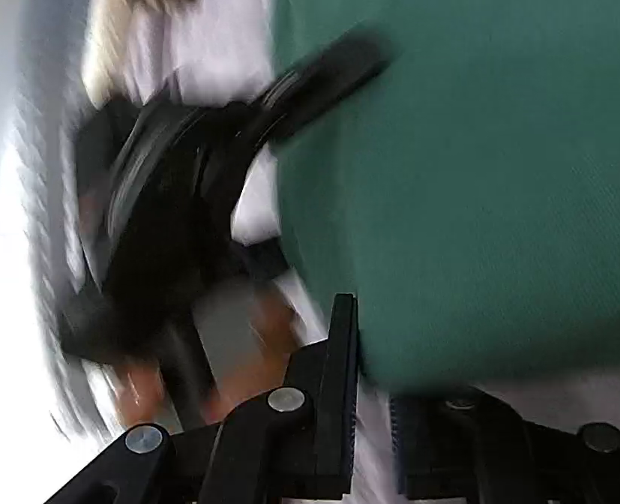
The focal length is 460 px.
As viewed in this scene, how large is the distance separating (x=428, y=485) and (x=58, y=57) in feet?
5.068

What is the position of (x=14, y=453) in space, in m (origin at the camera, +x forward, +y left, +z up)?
(1.254, 1.037, -0.725)

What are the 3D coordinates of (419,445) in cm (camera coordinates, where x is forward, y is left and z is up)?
(8.0, -1.9, -3.7)

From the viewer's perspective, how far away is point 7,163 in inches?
48.68

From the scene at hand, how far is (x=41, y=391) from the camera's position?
1299 millimetres

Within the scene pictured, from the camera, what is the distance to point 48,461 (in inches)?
50.25

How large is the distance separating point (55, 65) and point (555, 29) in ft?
4.913

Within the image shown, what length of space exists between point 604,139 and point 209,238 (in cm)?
12.7

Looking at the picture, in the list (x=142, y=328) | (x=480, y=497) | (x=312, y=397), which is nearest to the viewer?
(x=480, y=497)

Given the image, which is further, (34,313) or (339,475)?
(34,313)

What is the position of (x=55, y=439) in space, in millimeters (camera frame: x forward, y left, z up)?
(1292, 864, -648)

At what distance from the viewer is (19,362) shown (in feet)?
4.233

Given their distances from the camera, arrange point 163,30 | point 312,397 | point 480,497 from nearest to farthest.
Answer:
1. point 480,497
2. point 312,397
3. point 163,30

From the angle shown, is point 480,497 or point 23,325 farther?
point 23,325

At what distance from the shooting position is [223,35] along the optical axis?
0.520 meters

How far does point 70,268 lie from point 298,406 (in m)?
1.270

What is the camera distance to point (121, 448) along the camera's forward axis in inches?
3.06

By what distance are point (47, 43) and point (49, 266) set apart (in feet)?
2.336

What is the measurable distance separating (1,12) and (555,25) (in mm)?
1998

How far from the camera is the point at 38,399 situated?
4.244 feet

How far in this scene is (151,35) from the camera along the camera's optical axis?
0.804 meters

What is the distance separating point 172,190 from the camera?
14.2 centimetres

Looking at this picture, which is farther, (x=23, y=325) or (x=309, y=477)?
(x=23, y=325)
